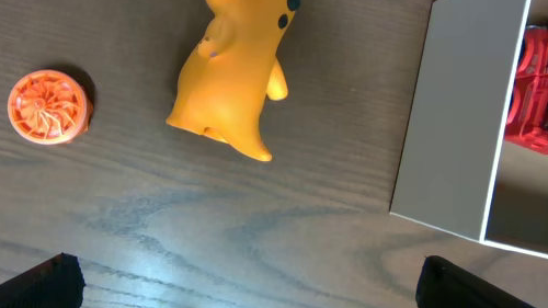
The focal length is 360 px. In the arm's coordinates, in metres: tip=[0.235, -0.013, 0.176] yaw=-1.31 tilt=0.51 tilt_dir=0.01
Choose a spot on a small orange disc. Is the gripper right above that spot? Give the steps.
Small orange disc: at (48, 102)
Going straight down, the gripper lands at: (212, 198)
Error right in the picture ≈ -0.114 m
Error up in the picture ≈ 0.070 m
Picture right, in the arm's axes = (cos(yaw), sin(yaw)) = (cos(-1.31), sin(-1.31)) = (0.258, -0.966)
Picture up, in the arm's axes = (-sin(yaw), cos(yaw)) = (0.966, 0.258)
Move = error right × picture right + error up × picture up = -0.114 × (0.258, -0.966) + 0.070 × (0.966, 0.258) = (0.038, 0.128) m
Goal = tip + move = (0.235, -0.013) + (0.038, 0.128) = (0.273, 0.115) m
Distance to move = √(0.038² + 0.128²) = 0.134 m
Lined up (within 0.02 m)? 0.134 ≥ 0.02, so no
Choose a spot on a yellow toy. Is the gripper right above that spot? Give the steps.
Yellow toy: at (231, 75)
Going straight down, the gripper lands at: (212, 198)
Error right in the picture ≈ 0.009 m
Error up in the picture ≈ 0.083 m
Picture right, in the arm's axes = (cos(yaw), sin(yaw)) = (cos(-1.31), sin(-1.31)) = (0.258, -0.966)
Picture up, in the arm's axes = (-sin(yaw), cos(yaw)) = (0.966, 0.258)
Move = error right × picture right + error up × picture up = 0.009 × (0.258, -0.966) + 0.083 × (0.966, 0.258) = (0.083, 0.013) m
Goal = tip + move = (0.235, -0.013) + (0.083, 0.013) = (0.318, 0.000) m
Distance to move = √(0.083² + 0.013²) = 0.084 m
Lined up (within 0.02 m)? 0.084 ≥ 0.02, so no
